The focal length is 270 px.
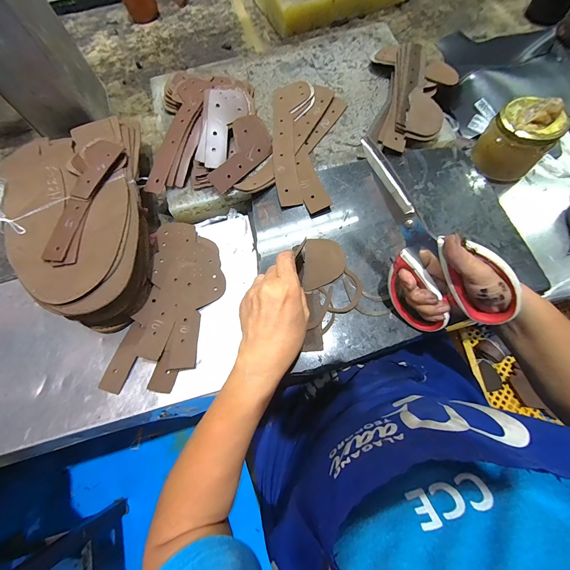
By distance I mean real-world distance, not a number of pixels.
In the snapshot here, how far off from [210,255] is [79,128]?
301 millimetres

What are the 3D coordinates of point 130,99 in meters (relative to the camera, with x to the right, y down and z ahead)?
(-0.314, -0.376, 0.556)

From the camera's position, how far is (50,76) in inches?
16.04

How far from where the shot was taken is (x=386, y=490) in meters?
0.201

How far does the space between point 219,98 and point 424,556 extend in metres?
0.524

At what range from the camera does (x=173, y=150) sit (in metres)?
0.414

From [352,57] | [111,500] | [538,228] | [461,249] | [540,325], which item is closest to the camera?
[461,249]

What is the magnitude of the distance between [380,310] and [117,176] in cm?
39.9

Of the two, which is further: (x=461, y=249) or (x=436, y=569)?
(x=461, y=249)

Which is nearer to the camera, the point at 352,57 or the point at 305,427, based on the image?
the point at 305,427

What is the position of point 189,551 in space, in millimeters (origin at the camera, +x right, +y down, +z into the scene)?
(-76, 211, 217)

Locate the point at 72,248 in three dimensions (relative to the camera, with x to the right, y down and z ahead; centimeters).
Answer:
(-26.3, -4.5, 34.0)

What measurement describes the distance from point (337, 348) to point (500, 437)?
0.526 ft

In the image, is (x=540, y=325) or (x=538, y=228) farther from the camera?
(x=538, y=228)

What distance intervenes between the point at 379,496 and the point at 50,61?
656mm

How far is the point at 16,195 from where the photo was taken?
0.392m

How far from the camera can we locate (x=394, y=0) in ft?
1.960

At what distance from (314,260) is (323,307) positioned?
0.206 feet

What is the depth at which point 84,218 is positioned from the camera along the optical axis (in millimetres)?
356

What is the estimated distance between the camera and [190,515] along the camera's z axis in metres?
0.242

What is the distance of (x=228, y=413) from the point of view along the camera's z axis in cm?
25.1

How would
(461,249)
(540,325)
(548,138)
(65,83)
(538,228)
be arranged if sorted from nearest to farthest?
(461,249) → (540,325) → (548,138) → (65,83) → (538,228)

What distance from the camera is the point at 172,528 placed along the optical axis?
0.238 m
